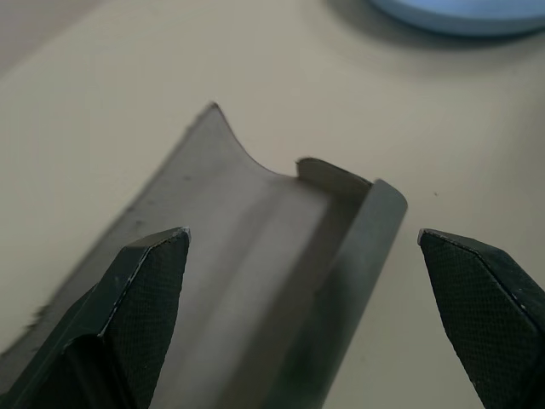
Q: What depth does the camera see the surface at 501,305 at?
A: 65 millimeters
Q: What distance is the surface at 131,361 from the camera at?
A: 64 millimeters
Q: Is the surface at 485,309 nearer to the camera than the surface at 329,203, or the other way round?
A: The surface at 485,309
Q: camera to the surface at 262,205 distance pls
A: 185 millimeters
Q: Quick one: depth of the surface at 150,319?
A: 72 millimeters
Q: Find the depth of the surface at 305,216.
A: 178 millimeters
